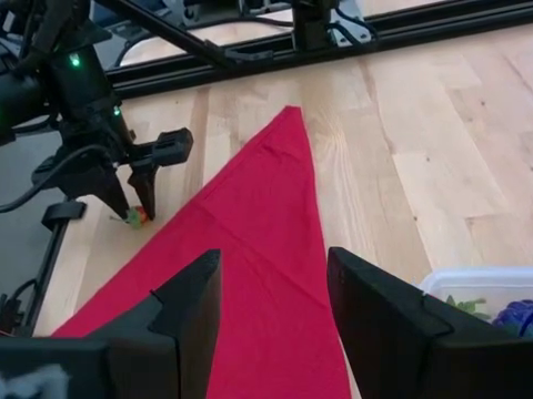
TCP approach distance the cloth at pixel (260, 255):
24 centimeters
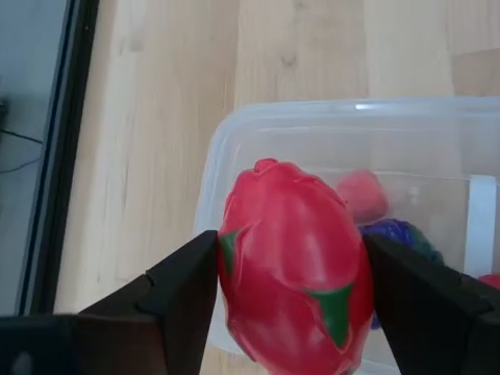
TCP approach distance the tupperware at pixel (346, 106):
8 centimeters
